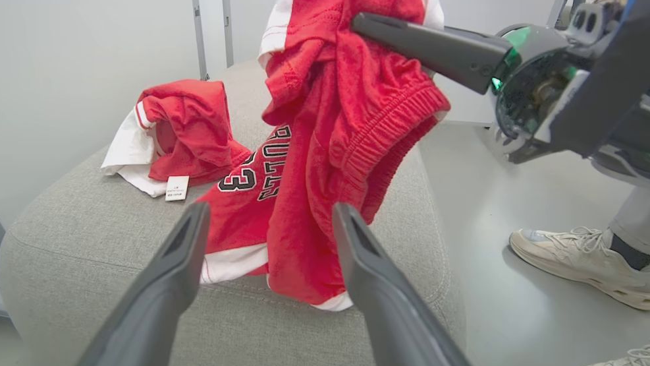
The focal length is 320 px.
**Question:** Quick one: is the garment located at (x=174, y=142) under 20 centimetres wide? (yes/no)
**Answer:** Yes

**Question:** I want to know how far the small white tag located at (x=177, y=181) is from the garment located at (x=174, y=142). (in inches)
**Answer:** 2.0 inches

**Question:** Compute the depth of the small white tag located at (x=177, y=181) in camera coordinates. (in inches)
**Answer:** 14.9 inches

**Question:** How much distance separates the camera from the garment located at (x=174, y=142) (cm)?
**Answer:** 39.0 centimetres

